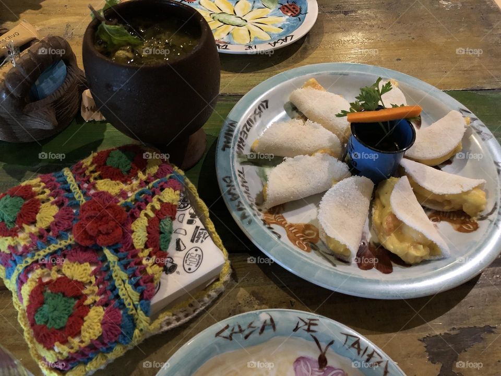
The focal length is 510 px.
Relative to the camera, the folded tapioca pancake seen at column 297, row 140 sits at a depth of 50.0 cm.
A gripper closing on the small blue metal cup needs an opening of about 5.5 cm.
The distance from the camera to the carrot slice is 45.2 cm.
Going straight from the small blue metal cup seen at column 378, row 148 to the carrot slice seen at column 384, row 114 covers 3.3 cm.
Relative to the camera, the parsley sprig sits at a depth of 46.6 cm.
The real width of the carrot slice is roughly 1.1 cm.
